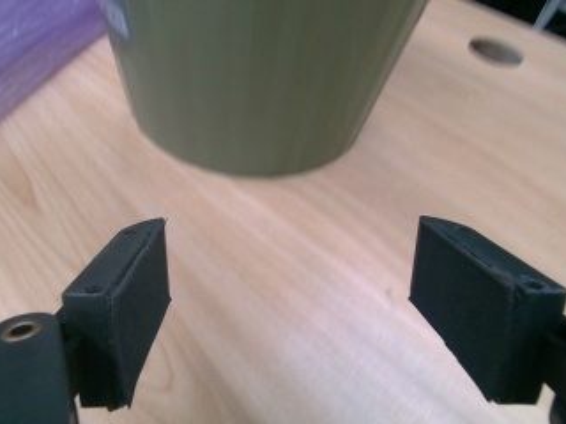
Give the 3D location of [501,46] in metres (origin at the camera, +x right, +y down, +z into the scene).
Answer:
(0.207, -0.158, 0.379)

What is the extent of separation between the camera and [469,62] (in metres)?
0.350

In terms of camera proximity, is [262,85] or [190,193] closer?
[262,85]

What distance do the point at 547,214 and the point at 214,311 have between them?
0.209 m

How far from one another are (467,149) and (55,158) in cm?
26.2

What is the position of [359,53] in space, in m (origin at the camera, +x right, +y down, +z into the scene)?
(0.034, -0.071, 0.174)

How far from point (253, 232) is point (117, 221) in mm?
69

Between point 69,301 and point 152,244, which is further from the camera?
point 152,244

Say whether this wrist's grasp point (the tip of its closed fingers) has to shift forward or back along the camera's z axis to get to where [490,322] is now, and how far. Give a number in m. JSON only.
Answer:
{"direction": "back", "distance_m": 0.037}

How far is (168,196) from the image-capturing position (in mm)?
204

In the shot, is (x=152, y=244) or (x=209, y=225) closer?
(x=152, y=244)

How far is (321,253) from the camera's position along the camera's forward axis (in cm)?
19.8

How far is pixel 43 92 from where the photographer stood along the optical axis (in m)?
0.240

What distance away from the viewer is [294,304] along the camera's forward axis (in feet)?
0.584

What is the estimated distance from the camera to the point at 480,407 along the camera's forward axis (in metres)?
0.164

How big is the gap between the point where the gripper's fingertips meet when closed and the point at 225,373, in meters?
0.075

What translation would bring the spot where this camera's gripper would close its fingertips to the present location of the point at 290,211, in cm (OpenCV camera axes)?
(0.3, -0.7, 10.0)

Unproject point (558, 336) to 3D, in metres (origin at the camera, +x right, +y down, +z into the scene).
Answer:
(0.048, 0.022, 0.070)

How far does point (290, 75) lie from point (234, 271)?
94 millimetres

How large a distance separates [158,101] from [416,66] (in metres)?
0.235

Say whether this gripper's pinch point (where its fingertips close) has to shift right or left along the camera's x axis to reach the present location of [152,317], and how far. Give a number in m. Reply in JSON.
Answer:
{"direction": "left", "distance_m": 0.030}

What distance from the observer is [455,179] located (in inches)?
9.87

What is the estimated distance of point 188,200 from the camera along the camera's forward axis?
20.5 cm

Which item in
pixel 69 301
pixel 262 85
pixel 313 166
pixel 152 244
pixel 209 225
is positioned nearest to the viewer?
pixel 69 301

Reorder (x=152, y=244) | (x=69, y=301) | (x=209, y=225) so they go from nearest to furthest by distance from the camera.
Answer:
1. (x=69, y=301)
2. (x=152, y=244)
3. (x=209, y=225)

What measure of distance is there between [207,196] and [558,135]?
10.44 inches

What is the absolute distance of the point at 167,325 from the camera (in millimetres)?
161
